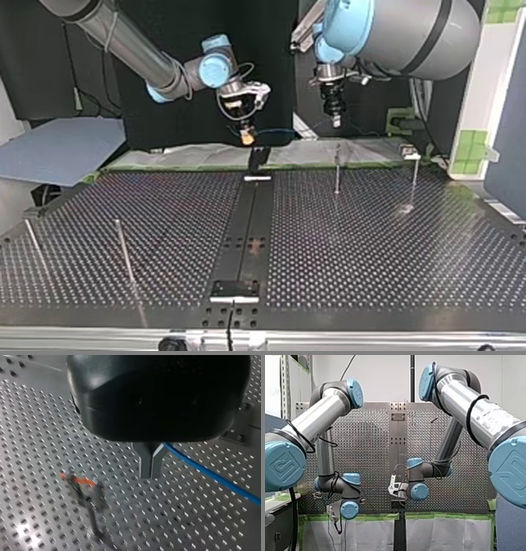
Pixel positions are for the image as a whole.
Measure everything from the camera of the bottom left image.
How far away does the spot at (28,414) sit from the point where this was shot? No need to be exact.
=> 45 cm
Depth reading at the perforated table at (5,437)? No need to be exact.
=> 42 cm
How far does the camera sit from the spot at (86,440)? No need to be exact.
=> 42 cm
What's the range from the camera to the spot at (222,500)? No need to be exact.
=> 37 cm
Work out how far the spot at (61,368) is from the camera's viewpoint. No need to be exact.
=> 52 cm
